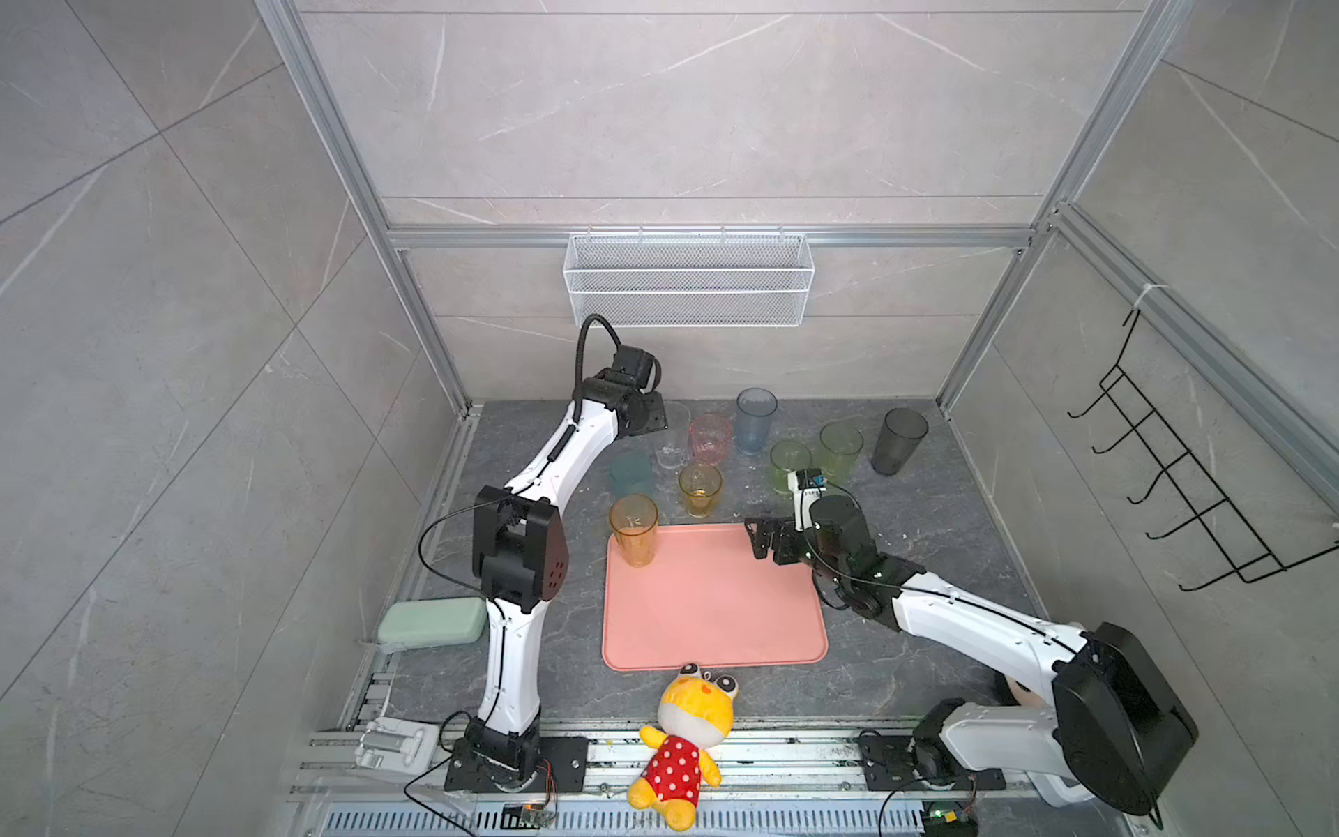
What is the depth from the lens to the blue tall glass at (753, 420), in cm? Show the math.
Physical size: about 15.3 cm
Edge pixels: (746, 454), (760, 387)
Size in pixels = sqrt((760 - 746)^2 + (454 - 387)^2) = 68 px
Focal length: about 510 px
Depth = focal length * physical size / size in pixels = 510 * 15.3 / 68 = 114.8 cm
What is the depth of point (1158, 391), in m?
0.737
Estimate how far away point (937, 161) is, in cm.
85.5
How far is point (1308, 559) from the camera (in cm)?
54.6
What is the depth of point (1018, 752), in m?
0.539
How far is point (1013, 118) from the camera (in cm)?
81.6
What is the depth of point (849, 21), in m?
0.715
